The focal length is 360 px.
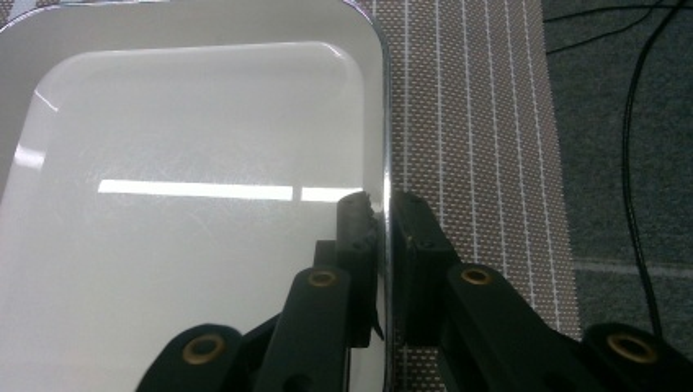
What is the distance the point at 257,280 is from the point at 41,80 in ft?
0.472

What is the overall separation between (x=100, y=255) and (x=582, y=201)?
87.4cm

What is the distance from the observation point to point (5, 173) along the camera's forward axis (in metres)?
0.147

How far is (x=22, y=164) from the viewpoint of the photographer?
148 mm

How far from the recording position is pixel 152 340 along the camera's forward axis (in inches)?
4.56

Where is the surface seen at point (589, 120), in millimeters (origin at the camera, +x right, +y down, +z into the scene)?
(561, -177, 815)

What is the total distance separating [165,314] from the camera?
118 mm

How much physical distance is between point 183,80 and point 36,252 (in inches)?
3.46

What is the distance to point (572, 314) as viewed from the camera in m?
0.134

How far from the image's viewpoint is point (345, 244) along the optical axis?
7.8 cm

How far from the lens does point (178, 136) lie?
0.472 ft

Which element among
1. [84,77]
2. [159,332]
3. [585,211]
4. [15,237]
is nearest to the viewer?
[159,332]

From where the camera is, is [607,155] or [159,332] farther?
[607,155]

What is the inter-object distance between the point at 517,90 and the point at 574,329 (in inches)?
3.87

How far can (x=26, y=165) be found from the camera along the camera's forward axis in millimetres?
148

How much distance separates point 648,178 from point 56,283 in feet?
3.258

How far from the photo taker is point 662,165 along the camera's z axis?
0.769m

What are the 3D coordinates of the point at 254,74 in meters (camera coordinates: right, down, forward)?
(-0.039, -0.052, 0.150)

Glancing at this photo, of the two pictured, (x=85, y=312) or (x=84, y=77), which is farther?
(x=84, y=77)

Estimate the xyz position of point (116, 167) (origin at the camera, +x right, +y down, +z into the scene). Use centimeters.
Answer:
(-9.3, -1.2, 14.2)

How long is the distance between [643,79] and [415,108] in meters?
1.001

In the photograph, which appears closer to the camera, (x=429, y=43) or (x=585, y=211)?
(x=429, y=43)

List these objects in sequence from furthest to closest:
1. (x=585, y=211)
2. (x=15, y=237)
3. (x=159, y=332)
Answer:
(x=585, y=211), (x=15, y=237), (x=159, y=332)
